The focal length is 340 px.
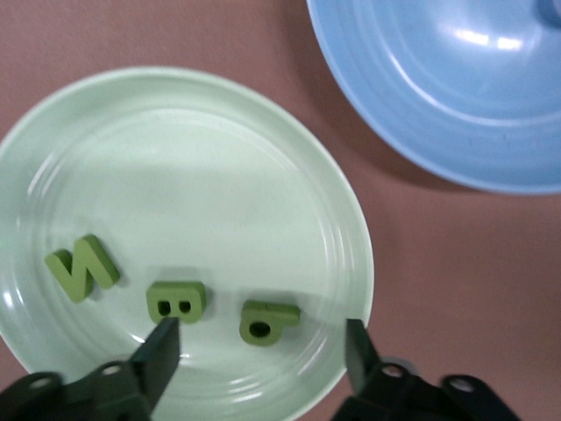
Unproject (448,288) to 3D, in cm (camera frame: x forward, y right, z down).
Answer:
(18.5, 9.0, 4.1)

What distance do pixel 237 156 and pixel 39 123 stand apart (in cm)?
8.9

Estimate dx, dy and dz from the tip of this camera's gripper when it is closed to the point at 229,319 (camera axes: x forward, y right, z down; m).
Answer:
(0.029, -0.021, -0.002)

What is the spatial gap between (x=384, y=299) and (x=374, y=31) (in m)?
0.135

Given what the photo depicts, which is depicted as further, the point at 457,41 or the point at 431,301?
the point at 431,301

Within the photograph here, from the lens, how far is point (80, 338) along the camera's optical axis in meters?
0.198

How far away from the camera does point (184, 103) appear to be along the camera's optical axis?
159mm

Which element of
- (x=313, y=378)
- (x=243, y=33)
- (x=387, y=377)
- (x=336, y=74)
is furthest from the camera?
(x=313, y=378)

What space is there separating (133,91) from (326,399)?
20.1 cm

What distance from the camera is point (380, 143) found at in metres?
0.169

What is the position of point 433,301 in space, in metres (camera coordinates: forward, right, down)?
(0.187, 0.083, 0.048)

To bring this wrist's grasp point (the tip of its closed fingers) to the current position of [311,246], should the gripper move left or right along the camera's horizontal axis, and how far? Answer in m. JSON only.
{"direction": "right", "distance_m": 0.025}

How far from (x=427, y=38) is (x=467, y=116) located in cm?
4.0

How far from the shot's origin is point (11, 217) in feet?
0.566

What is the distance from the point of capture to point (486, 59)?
0.153 metres

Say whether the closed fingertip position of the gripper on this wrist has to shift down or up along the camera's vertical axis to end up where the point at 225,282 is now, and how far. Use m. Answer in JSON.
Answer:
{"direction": "up", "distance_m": 0.024}

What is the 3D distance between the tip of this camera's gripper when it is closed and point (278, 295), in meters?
0.030

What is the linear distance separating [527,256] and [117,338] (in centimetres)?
23.5

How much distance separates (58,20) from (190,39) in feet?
0.216

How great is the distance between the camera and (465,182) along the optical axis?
0.144m

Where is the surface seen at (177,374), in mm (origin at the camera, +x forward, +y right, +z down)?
(204, -64, 96)

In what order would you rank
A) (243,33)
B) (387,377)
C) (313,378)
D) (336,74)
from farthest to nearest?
(313,378)
(243,33)
(336,74)
(387,377)

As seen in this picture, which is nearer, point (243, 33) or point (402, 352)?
point (243, 33)

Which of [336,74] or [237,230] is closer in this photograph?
[336,74]

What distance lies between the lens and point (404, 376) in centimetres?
10.7

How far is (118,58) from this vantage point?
0.548 ft

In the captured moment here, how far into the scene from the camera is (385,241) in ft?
0.593
